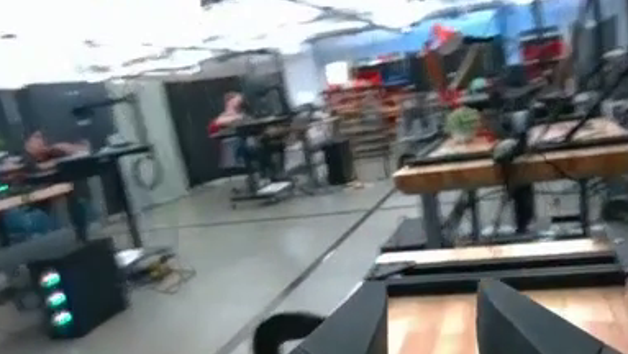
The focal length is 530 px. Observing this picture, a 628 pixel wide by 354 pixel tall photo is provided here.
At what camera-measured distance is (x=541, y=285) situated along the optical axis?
23.95 inches

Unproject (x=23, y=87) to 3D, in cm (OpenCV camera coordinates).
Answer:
(-220.6, -67.6, 448.8)

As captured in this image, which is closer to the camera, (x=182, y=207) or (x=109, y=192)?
(x=109, y=192)

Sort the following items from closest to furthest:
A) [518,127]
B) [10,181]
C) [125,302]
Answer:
[518,127] → [125,302] → [10,181]

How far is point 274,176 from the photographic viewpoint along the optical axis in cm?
590.3

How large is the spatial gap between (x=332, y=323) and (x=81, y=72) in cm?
539.6

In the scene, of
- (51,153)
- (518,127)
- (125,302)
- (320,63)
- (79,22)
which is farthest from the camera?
(320,63)

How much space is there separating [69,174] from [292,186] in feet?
7.699

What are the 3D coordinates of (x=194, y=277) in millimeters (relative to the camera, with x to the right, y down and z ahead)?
(-864, 746, 4023)

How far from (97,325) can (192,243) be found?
154.7 cm

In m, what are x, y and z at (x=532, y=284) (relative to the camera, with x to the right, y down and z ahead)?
(0.266, 0.131, 0.613)

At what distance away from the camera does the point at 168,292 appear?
3.808 m

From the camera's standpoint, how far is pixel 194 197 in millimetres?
6096

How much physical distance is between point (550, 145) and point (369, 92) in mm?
3873

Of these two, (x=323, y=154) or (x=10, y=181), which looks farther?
(x=323, y=154)

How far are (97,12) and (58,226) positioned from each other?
2084mm

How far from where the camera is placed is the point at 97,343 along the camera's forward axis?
3.149 metres

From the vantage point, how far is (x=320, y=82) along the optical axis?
5532 mm

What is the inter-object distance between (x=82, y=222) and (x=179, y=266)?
75.7 cm

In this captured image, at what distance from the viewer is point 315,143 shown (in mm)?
5685

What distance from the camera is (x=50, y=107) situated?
459.4 cm

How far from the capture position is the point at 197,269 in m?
4.191

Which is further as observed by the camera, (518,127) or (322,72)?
(322,72)
